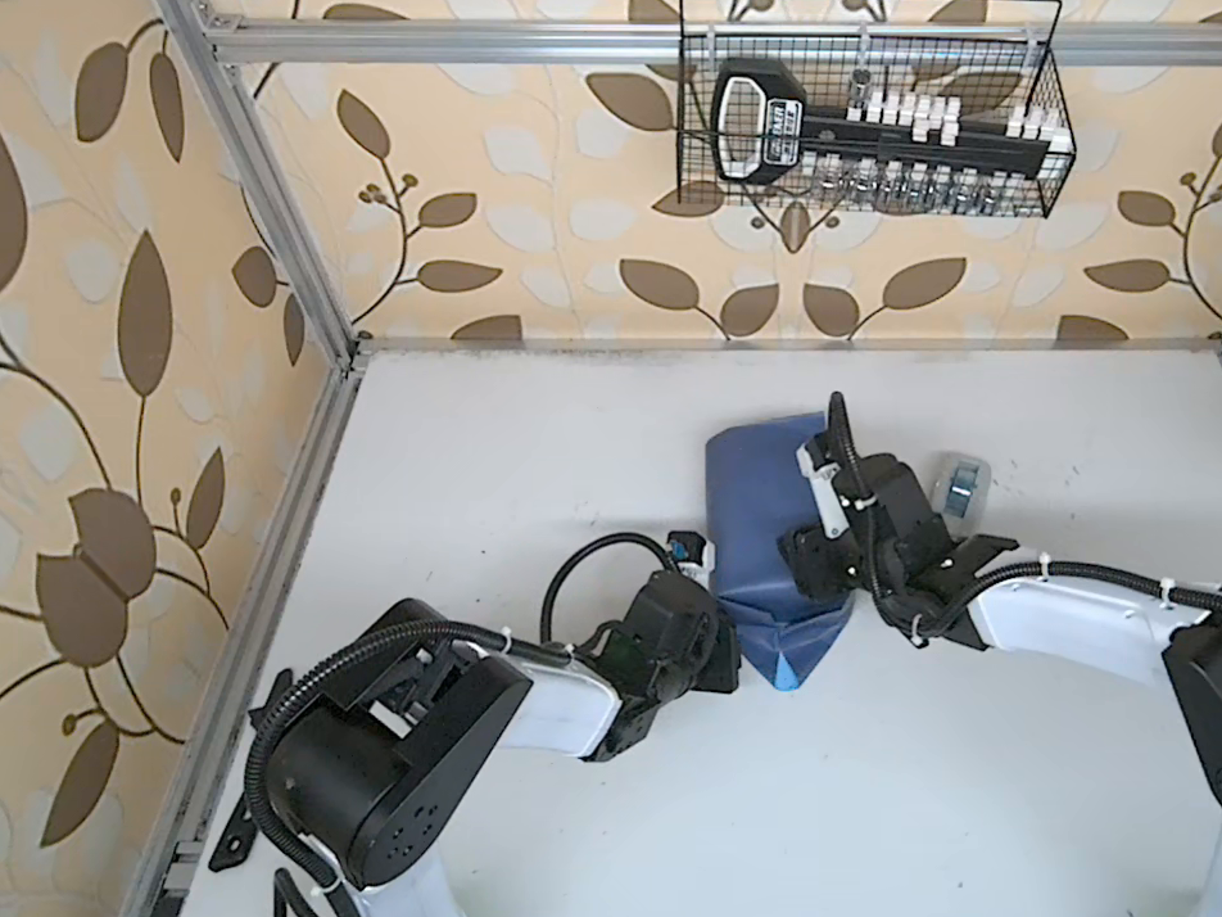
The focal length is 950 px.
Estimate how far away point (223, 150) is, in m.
1.011
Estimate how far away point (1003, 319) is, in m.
1.236
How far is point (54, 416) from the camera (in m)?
0.769
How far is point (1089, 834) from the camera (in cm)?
84.4
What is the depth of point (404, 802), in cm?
47.0
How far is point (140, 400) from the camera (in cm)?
86.9
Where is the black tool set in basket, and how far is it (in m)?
(881, 148), 0.865 m
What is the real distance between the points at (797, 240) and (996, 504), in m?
0.389
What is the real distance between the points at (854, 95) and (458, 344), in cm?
66.4
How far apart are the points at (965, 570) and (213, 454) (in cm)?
78.5
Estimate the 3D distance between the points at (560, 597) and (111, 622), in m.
0.396
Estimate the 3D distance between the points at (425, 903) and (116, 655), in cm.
45.2
